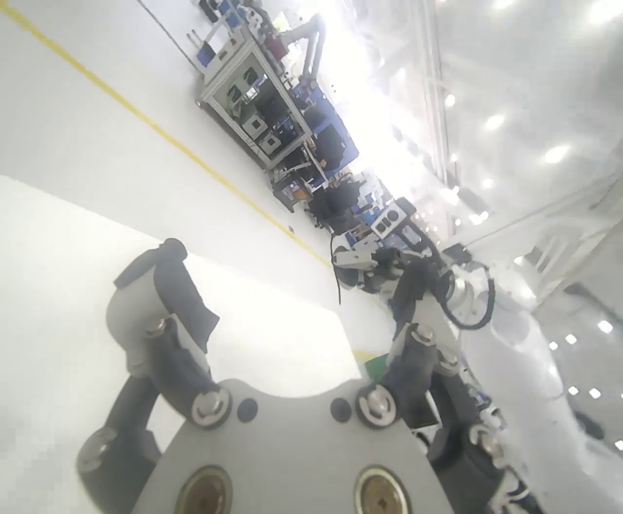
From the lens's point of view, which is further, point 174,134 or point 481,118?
point 481,118

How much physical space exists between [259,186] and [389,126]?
4.989m

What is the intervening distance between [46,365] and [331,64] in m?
7.220

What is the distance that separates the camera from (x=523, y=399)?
13.78 inches

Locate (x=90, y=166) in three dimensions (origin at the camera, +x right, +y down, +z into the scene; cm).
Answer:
(-109.3, -46.3, 113.5)

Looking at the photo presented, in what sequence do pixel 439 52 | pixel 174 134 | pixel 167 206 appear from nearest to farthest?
pixel 167 206 → pixel 174 134 → pixel 439 52

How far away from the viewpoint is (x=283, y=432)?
6.3 cm

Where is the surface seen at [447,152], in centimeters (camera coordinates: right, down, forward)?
(392.6, -273.8, 579.2)

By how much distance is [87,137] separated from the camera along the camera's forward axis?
3.924 feet

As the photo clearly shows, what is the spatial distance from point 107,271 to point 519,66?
5.869 m

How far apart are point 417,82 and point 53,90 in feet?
21.299

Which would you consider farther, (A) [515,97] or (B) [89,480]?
(A) [515,97]

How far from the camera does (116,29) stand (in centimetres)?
187.8

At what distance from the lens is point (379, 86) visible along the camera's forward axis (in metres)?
5.496

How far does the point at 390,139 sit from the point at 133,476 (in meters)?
7.344

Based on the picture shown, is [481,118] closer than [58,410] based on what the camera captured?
No

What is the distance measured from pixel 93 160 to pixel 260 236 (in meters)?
1.361

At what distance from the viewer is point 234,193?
229.7cm

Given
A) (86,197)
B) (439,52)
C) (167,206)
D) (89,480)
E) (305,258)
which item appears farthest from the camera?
(439,52)

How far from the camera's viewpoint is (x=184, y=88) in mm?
2511

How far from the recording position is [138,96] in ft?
5.647

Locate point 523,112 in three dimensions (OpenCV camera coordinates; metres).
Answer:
(4.012, -2.552, 3.885)

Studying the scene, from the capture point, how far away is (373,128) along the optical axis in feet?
19.533
